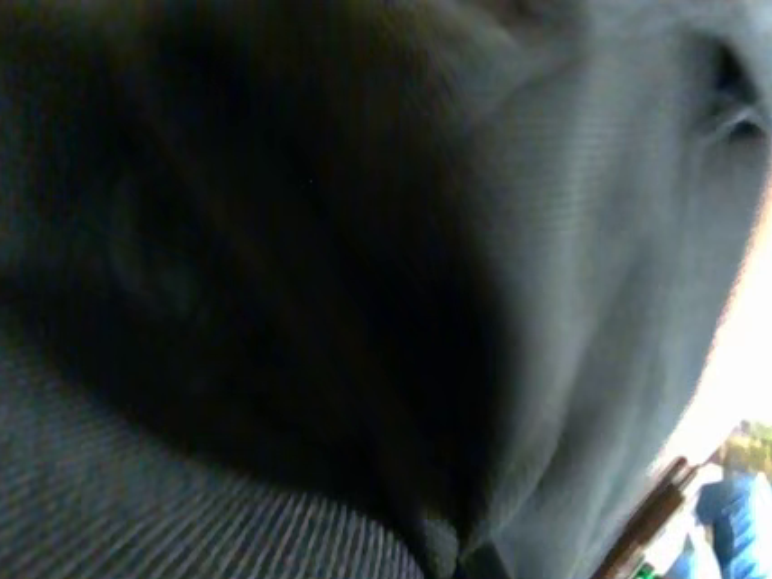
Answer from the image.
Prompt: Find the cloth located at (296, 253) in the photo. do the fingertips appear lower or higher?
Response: lower

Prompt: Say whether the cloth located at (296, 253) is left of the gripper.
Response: yes

